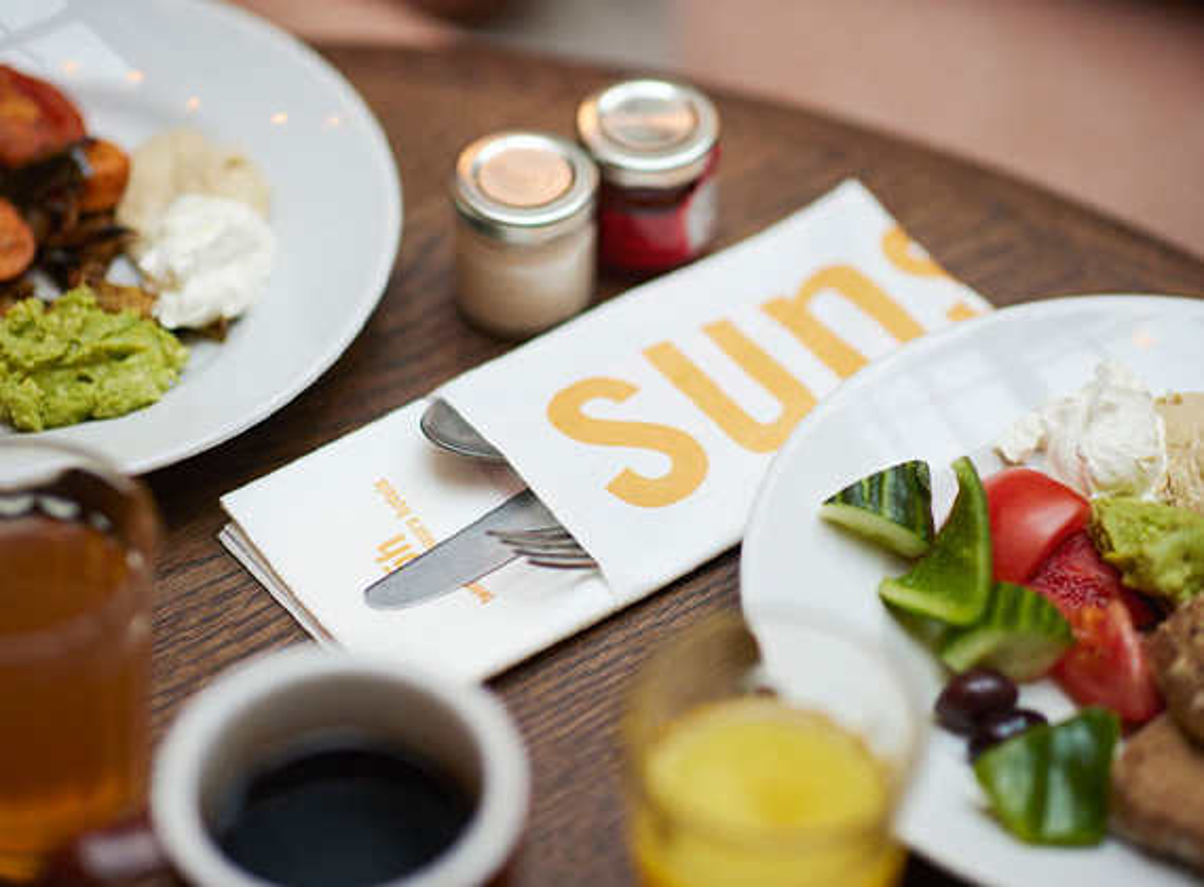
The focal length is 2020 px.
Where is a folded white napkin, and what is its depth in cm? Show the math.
Position in the image: (596, 442)
Edge pixels: (286, 607), (926, 258)
Size in the image = sqrt((926 - 286)^2 + (607 - 258)^2) = 729 px
Actual size ≈ 19.5 cm
Distance = focal length * actual size / size in the image = 2020 * 19.5 / 729 = 54.0 cm
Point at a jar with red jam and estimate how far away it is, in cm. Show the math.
Position in the image: (653, 172)
Edge pixels: (645, 81), (662, 269)
Size in the image = sqrt((662 - 645)^2 + (269 - 81)^2) = 189 px
Actual size ≈ 5.5 cm
Distance = focal length * actual size / size in the image = 2020 * 5.5 / 189 = 58.8 cm
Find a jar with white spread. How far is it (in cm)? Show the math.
Position in the image: (524, 231)
Edge pixels: (520, 336), (527, 134)
Size in the image = sqrt((527 - 520)^2 + (336 - 134)^2) = 202 px
Actual size ≈ 5.7 cm
Distance = focal length * actual size / size in the image = 2020 * 5.7 / 202 = 57.0 cm
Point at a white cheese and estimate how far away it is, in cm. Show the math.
Position in the image: (1097, 438)
Edge pixels: (1004, 433), (1164, 440)
Size in the image = sqrt((1164 - 1004)^2 + (440 - 433)^2) = 160 px
Actual size ≈ 4.1 cm
Distance = focal length * actual size / size in the image = 2020 * 4.1 / 160 = 51.8 cm
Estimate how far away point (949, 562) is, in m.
0.487
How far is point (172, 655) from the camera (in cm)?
49.6
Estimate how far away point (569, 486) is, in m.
0.524
